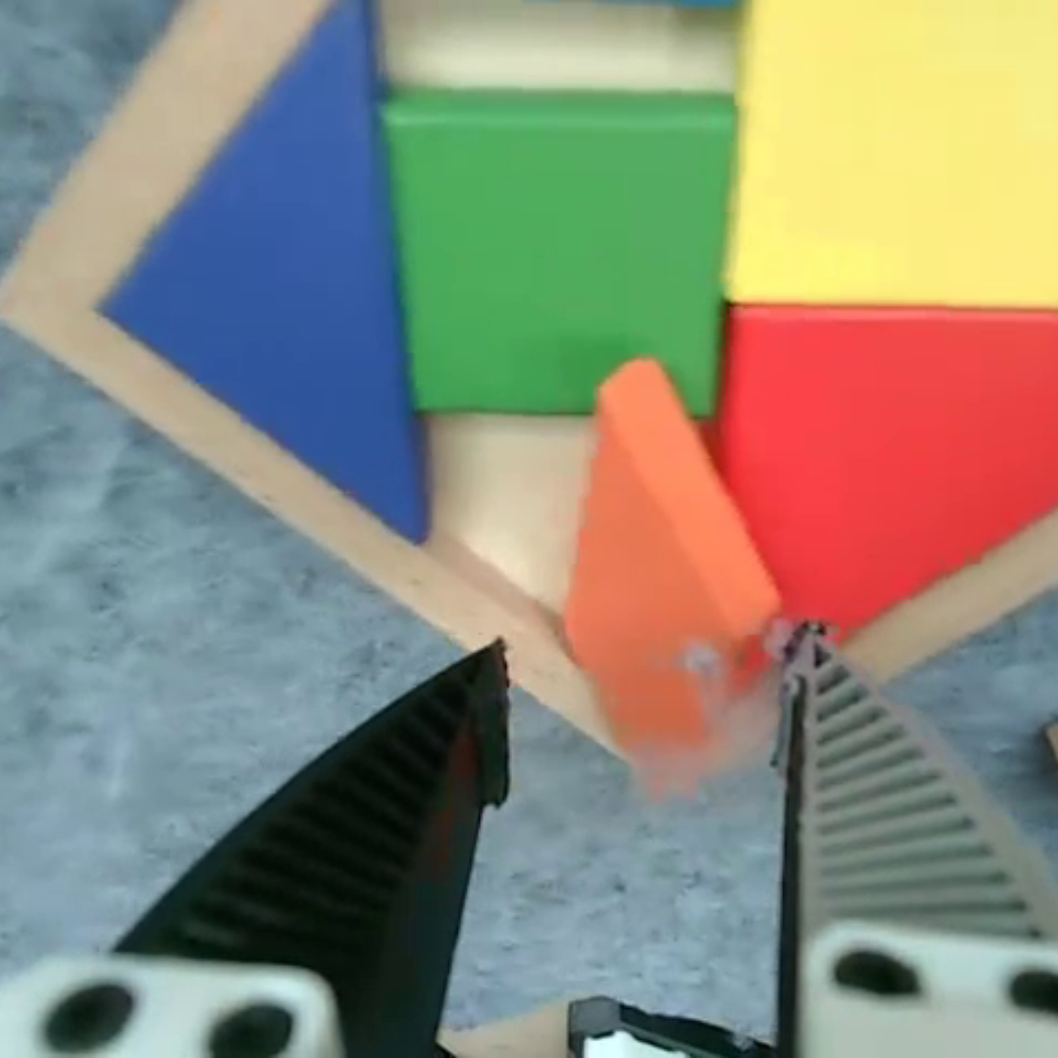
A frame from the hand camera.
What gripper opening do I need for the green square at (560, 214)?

1.4 inches

